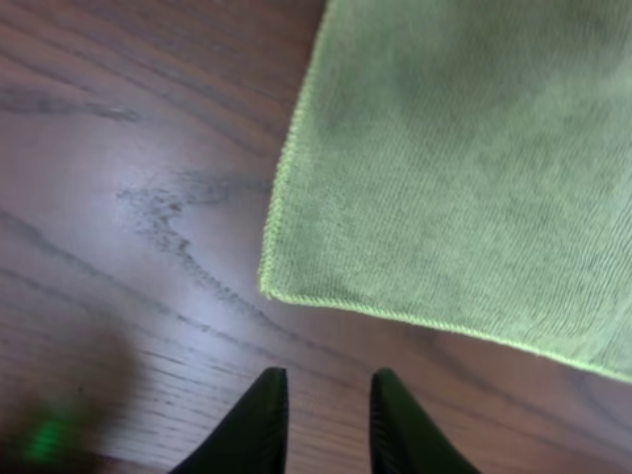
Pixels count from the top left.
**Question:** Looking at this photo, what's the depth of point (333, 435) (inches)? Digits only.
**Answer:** 8.5

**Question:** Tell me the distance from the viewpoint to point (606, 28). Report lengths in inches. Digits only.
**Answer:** 6.1

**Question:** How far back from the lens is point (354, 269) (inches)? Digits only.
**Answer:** 7.2

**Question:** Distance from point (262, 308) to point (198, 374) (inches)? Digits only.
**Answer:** 1.8

